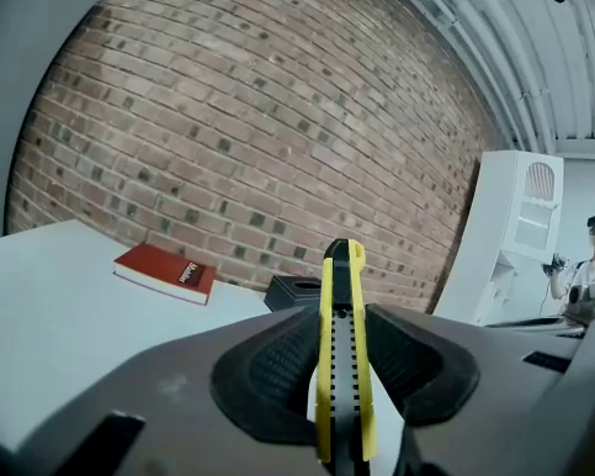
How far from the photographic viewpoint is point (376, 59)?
20.91 inches

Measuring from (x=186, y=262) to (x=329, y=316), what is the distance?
0.550 m

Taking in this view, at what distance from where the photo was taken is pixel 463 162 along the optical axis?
0.805 meters

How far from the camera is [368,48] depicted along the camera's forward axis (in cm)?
51.0

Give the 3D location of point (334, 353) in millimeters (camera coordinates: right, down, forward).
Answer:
(18, 66, 97)

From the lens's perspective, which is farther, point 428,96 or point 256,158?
point 428,96

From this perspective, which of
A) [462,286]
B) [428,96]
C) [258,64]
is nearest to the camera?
[258,64]

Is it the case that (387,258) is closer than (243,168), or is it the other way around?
(243,168)

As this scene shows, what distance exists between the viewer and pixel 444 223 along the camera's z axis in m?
0.856

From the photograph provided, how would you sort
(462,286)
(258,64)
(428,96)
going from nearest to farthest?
(258,64) → (428,96) → (462,286)

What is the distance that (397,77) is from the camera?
1.878 ft

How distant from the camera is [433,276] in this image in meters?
0.926

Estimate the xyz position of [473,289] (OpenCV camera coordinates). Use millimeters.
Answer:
(923, 313, 720)

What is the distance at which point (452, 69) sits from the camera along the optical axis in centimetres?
62.6

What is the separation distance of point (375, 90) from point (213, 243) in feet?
2.727

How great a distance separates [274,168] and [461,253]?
1.114m

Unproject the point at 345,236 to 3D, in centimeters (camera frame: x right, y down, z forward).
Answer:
(18.2, -0.5, 69.3)

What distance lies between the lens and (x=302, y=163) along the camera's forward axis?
584 millimetres

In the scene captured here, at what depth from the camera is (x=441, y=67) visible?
1.986 feet

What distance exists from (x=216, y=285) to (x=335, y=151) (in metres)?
0.590

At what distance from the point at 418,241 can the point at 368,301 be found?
39.7 centimetres

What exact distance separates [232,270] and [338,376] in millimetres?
576

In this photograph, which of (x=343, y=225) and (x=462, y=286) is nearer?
(x=343, y=225)
